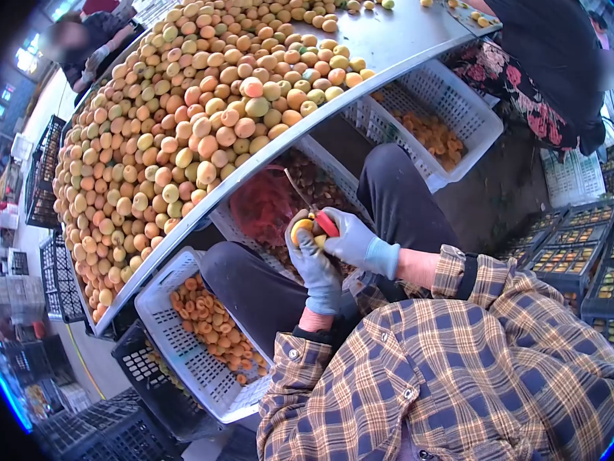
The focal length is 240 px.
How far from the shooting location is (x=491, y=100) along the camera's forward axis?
63.0 cm

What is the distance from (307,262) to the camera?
34.2cm

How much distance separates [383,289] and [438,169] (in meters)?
0.393

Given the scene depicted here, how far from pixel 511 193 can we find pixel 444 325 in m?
0.956

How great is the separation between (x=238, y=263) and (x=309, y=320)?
15.3cm

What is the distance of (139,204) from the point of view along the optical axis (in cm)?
44.4

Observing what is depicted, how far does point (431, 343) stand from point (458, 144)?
0.878m

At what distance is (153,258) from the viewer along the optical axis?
44.3 cm

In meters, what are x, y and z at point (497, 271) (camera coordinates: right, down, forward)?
(0.261, 0.059, 0.244)

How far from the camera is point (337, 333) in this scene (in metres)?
0.377

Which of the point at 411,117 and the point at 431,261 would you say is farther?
the point at 411,117

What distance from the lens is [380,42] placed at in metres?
0.473

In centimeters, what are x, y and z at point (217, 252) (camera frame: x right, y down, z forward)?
(-16.5, 4.1, 41.4)

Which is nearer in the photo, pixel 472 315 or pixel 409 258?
pixel 472 315

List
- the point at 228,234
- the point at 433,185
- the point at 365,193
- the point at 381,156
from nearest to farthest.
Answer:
the point at 381,156, the point at 365,193, the point at 228,234, the point at 433,185

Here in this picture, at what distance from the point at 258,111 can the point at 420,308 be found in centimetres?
45.4

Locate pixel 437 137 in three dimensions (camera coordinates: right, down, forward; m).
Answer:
(0.492, -0.354, 0.748)

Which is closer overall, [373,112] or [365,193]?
[365,193]

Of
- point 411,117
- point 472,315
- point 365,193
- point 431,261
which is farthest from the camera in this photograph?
point 411,117

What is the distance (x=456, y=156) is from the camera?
750 mm

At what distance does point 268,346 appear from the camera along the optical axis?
405 mm

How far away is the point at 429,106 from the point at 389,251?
2.695 ft

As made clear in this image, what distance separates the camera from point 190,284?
813mm
